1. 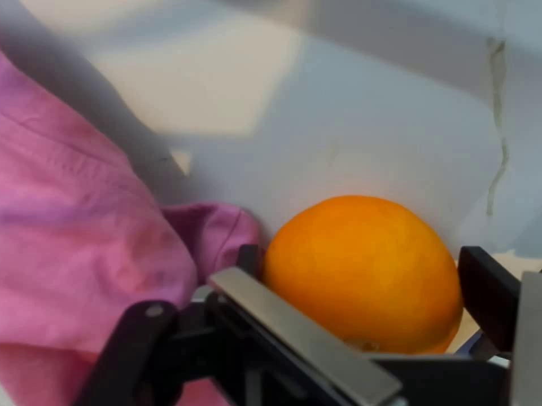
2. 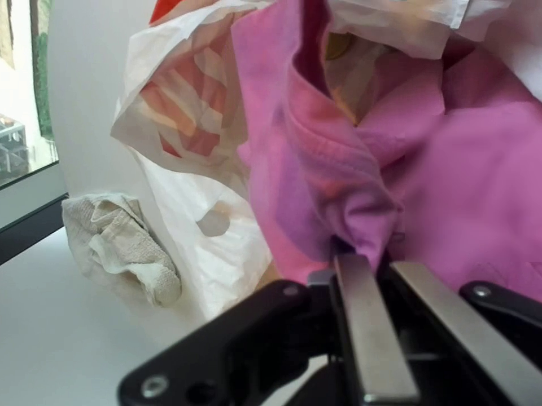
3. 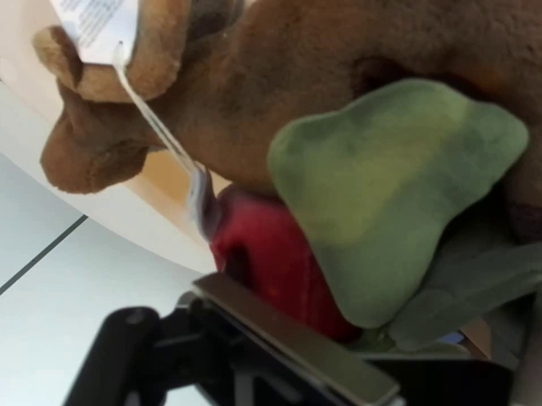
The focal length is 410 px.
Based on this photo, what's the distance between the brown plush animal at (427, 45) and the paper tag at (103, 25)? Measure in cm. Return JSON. {"answer_cm": 9}
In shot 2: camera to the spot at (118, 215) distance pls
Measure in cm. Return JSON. {"answer_cm": 65}
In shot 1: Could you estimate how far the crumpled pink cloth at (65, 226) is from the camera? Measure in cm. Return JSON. {"answer_cm": 13}
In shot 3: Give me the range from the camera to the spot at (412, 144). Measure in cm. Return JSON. {"answer_cm": 10}
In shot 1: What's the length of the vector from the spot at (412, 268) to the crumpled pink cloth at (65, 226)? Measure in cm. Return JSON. {"answer_cm": 11}
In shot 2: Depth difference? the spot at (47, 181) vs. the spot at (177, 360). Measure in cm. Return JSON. {"answer_cm": 165}
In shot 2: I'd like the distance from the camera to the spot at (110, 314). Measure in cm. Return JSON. {"answer_cm": 134}
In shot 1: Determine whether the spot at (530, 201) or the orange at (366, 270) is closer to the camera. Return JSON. {"answer": "orange at (366, 270)"}
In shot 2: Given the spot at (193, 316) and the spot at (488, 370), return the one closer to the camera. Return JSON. {"answer": "spot at (488, 370)"}
